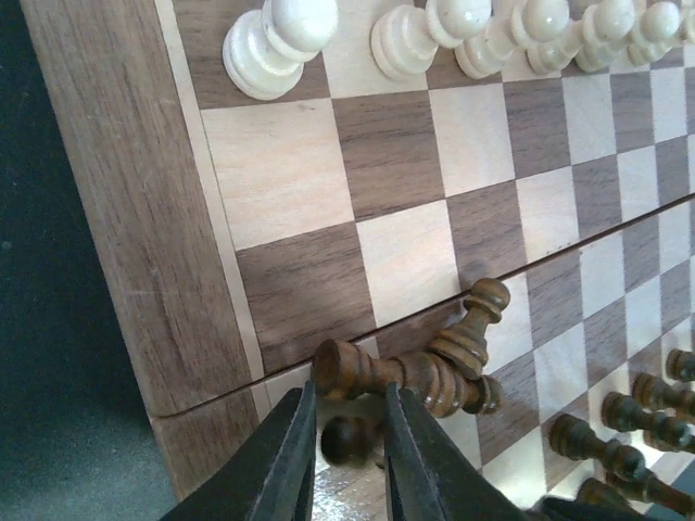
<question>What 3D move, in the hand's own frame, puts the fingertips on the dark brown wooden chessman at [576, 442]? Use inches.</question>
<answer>right: 3.1 inches, down: 2.0 inches and forward: 1.5 inches</answer>
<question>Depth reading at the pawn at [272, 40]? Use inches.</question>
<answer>about 2.8 inches</answer>
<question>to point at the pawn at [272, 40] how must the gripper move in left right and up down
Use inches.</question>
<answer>left: 0.5 inches and up: 2.9 inches</answer>
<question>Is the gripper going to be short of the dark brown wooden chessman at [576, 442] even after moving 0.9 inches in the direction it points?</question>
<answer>yes</answer>
